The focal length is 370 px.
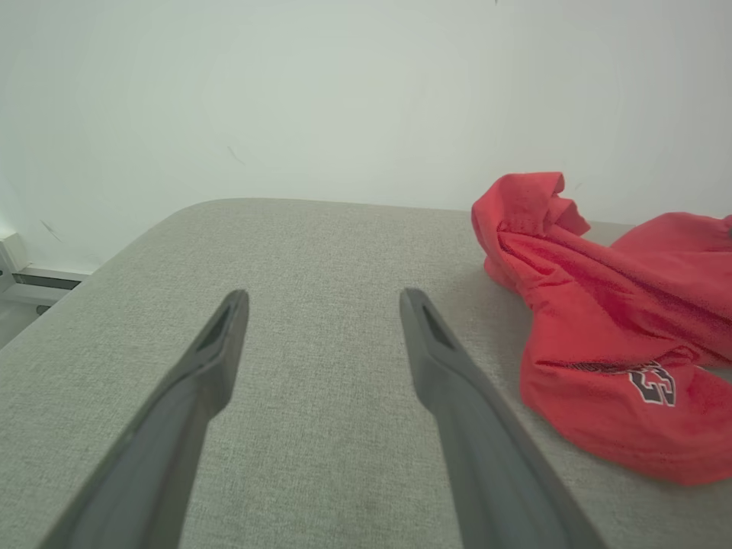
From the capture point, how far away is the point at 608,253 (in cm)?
23.0

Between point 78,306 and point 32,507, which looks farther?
point 78,306

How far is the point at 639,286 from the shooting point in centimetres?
23.0

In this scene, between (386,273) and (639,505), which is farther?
(386,273)

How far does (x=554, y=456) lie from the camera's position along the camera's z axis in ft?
0.674

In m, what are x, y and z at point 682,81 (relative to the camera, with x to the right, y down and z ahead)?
(0.443, -0.272, 0.561)

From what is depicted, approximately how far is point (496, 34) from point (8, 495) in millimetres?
703

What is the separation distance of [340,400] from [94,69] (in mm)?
733

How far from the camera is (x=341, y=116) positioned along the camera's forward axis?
60.8 cm

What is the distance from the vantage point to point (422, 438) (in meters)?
0.209

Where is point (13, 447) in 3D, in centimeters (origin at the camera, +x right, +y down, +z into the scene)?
(-21.0, 10.3, 18.4)

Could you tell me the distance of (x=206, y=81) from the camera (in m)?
0.592

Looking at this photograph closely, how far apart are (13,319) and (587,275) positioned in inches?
44.25

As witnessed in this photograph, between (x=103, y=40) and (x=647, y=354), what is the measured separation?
81.9 centimetres

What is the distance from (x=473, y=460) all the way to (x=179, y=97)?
0.721 meters

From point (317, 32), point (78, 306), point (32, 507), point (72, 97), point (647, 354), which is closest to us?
point (32, 507)

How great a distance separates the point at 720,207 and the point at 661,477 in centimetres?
64.1

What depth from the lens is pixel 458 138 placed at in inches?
24.22

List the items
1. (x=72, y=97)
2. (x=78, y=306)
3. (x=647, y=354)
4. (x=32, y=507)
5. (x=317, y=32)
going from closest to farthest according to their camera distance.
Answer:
(x=32, y=507) → (x=647, y=354) → (x=78, y=306) → (x=317, y=32) → (x=72, y=97)

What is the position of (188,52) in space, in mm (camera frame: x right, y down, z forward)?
(-288, -362, 573)

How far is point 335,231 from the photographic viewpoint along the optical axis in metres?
0.409

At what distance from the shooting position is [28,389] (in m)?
0.217
